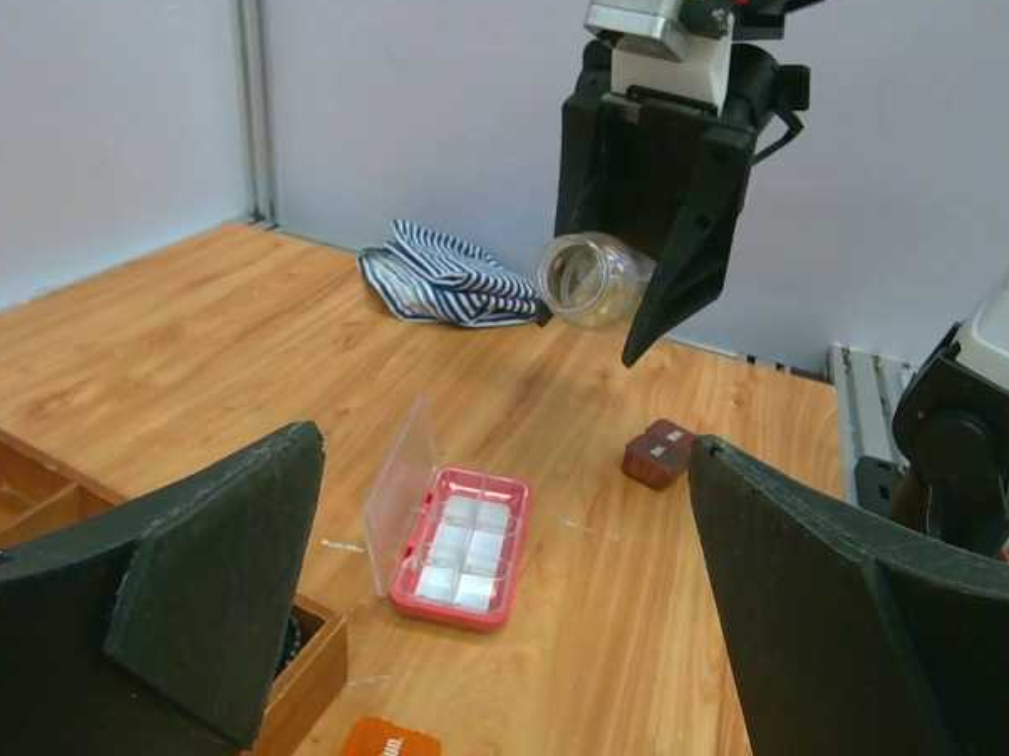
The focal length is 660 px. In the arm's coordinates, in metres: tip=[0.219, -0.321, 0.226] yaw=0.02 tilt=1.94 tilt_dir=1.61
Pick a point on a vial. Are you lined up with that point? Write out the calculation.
Vial: at (592, 277)
Where the gripper would land if it went straight down: below the picture
Error right in the picture ≈ 0.046 m
Error up in the picture ≈ 0.177 m
Picture right, in the arm's axes = (cos(yaw), sin(yaw)) = (cos(0.02), sin(0.02)) = (1.000, 0.020)
Picture up, in the arm's axes = (-sin(yaw), cos(yaw)) = (-0.020, 1.000)
Move = error right × picture right + error up × picture up = 0.046 × (1.000, 0.020) + 0.177 × (-0.020, 1.000) = (0.042, 0.178) m
New position = tip + move = (0.219, -0.321) + (0.042, 0.178) = (0.261, -0.143) m
Length of the move = √(0.042² + 0.178²) = 0.183 m
Lined up (within 0.02 m)? 0.183 ≥ 0.02, so no
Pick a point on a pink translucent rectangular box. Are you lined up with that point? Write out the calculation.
Pink translucent rectangular box: at (443, 525)
Where the gripper would land if it went straight down: below the picture
Error right in the picture ≈ -0.019 m
Error up in the picture ≈ 0.184 m
Picture right, in the arm's axes = (cos(yaw), sin(yaw)) = (cos(0.02), sin(0.02)) = (1.000, 0.020)
Picture up, in the arm's axes = (-sin(yaw), cos(yaw)) = (-0.020, 1.000)
Move = error right × picture right + error up × picture up = -0.019 × (1.000, 0.020) + 0.184 × (-0.020, 1.000) = (-0.023, 0.184) m
New position = tip + move = (0.219, -0.321) + (-0.023, 0.184) = (0.196, -0.137) m
Length of the move = √((-0.023)² + 0.184²) = 0.185 m
Lined up (within 0.02 m)? 0.185 ≥ 0.02, so no
